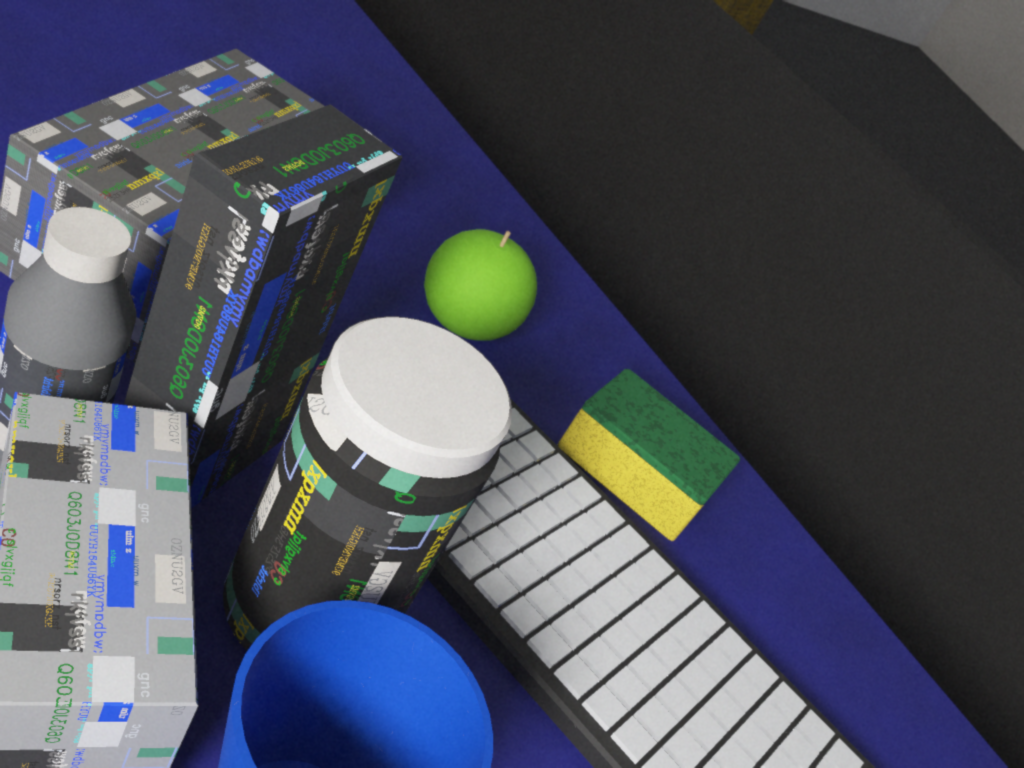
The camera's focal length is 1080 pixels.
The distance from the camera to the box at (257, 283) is 16.0 inches.
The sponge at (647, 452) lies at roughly 24.2 inches from the camera.
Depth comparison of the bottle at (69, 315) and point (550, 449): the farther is point (550, 449).
